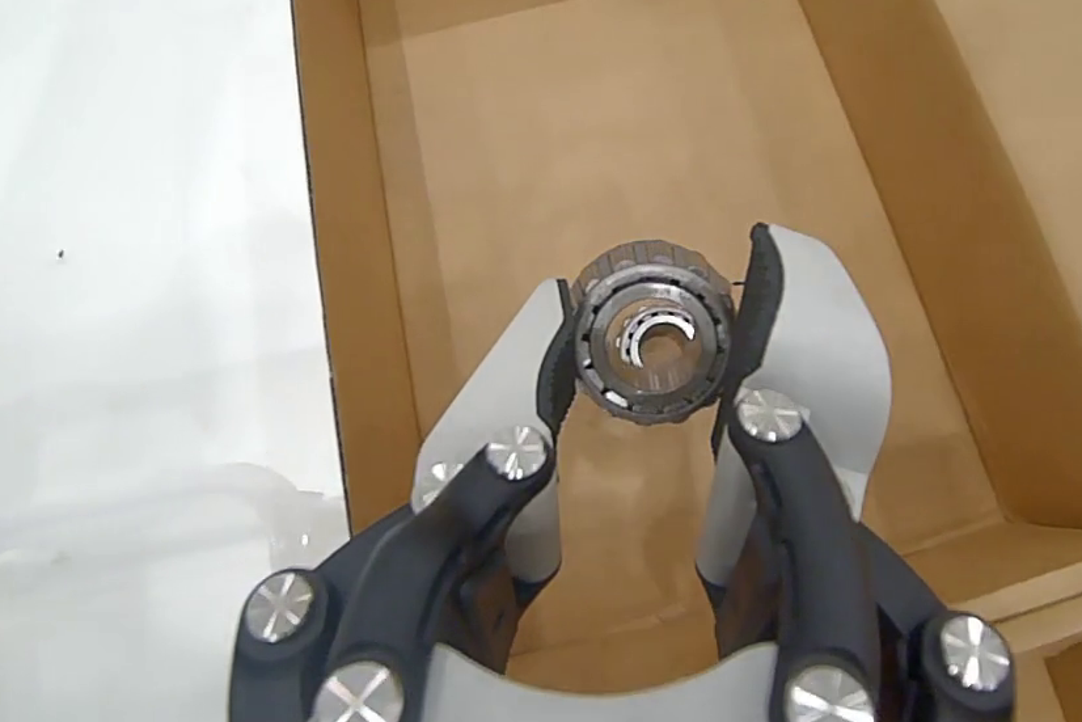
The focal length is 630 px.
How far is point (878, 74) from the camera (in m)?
0.24
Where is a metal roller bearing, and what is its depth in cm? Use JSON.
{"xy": [651, 308], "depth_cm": 12.9}
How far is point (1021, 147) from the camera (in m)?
0.18
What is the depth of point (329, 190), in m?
0.21
